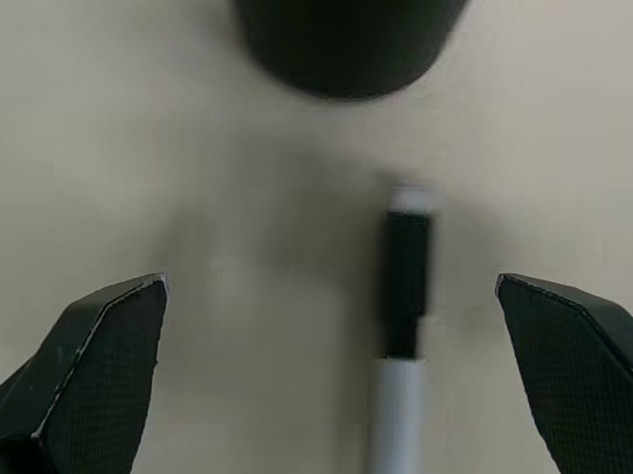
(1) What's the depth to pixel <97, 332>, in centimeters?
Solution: 7 centimeters
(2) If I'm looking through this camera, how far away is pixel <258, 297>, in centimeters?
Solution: 12 centimeters
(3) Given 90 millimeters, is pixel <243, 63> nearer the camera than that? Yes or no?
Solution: no
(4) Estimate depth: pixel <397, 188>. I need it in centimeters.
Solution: 13 centimeters
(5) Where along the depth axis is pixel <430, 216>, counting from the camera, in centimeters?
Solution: 12 centimeters
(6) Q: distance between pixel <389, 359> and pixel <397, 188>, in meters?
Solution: 0.04 meters
